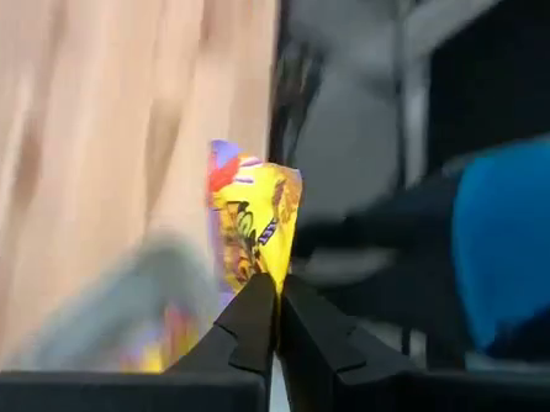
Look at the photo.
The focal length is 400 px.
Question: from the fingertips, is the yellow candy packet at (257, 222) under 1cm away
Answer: nope

